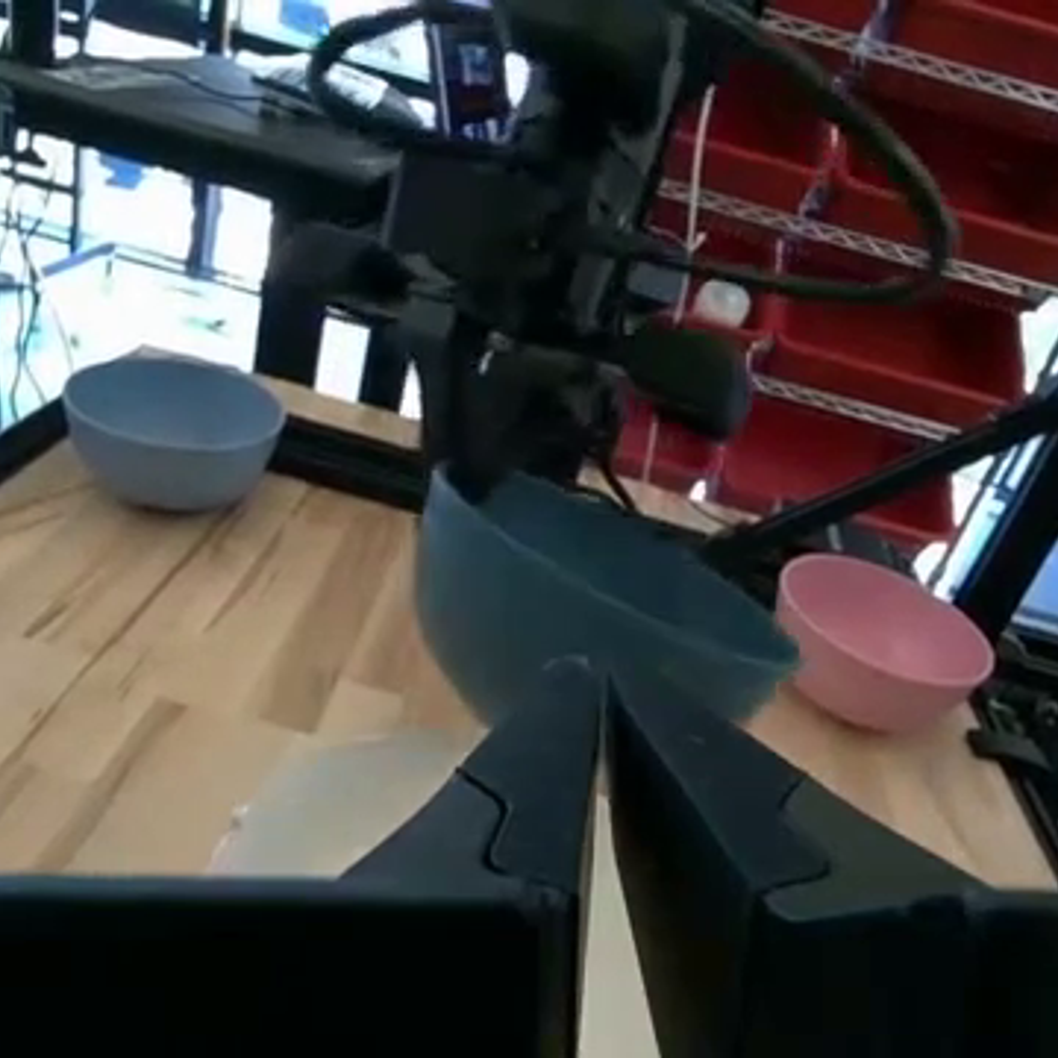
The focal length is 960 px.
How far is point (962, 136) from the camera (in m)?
2.048
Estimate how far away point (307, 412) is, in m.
0.859
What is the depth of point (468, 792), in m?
0.071
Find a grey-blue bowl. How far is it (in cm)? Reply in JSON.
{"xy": [163, 459], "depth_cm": 62.8}
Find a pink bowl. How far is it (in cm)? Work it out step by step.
Pixel: (868, 689)
Edges: (778, 600), (965, 693)
Size in the image = sqrt((965 - 778)^2 + (693 - 600)^2) = 209 px
Real size ≈ 13.0 cm
Depth = focal length * real size / size in the image = 960 * 13.0 / 209 = 59.7 cm
